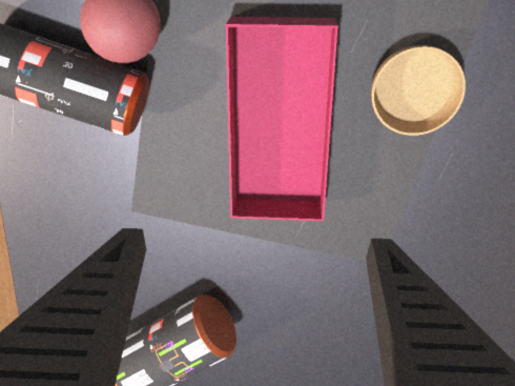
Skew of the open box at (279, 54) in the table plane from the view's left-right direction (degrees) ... 90°
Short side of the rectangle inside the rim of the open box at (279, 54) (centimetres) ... 7.8 centimeters
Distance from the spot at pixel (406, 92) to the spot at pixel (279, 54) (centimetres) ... 10.8 centimeters
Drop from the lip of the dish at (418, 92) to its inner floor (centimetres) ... 1.7 centimeters
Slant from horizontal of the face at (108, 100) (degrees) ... 16°
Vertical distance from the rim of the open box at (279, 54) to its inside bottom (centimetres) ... 3.1 centimeters
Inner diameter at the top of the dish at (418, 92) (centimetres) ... 6.7 centimeters
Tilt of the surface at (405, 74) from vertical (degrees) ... 90°
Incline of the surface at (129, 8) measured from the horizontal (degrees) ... 44°
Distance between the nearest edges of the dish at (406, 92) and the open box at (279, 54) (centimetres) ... 3.1 centimeters
